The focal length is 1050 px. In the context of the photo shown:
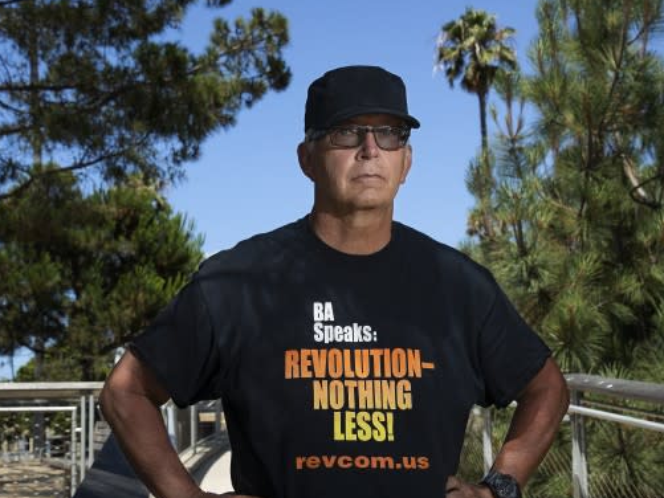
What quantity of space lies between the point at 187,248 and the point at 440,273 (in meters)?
23.8

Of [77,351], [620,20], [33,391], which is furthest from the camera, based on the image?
[77,351]

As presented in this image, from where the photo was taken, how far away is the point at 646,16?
28.4ft

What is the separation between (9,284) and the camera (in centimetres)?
2334

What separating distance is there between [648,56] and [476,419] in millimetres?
3349

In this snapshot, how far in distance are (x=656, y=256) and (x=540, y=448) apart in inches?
290

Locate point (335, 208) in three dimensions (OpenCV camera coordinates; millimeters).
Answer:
(7, -69, 1783)

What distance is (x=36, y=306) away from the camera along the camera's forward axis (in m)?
23.6

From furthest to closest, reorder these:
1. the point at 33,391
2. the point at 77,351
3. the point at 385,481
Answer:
the point at 77,351, the point at 33,391, the point at 385,481

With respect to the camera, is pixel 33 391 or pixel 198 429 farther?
pixel 198 429

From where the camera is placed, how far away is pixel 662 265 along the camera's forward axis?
346 inches

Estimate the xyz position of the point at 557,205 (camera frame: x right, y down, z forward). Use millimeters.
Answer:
(1967, -375, 9210)

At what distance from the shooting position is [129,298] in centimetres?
2285

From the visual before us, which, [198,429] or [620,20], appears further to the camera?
[198,429]

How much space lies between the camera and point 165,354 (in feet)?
5.55

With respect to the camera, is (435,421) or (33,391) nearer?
(435,421)

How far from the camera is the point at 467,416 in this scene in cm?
174

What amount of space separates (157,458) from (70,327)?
22.3 m

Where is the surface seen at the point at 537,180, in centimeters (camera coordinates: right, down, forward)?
(180, -60, 924)

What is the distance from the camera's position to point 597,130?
9012mm

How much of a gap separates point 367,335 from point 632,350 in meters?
7.63

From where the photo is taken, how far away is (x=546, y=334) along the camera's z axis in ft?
27.8

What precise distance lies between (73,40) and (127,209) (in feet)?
33.0
